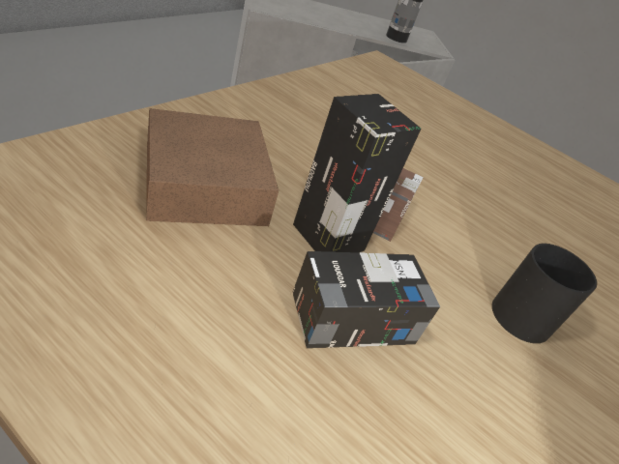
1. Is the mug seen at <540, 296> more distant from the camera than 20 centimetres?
yes
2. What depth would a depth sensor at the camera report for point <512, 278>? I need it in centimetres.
61.4 centimetres
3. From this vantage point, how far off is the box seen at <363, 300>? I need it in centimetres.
49.5 centimetres
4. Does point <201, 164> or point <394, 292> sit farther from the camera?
point <201, 164>
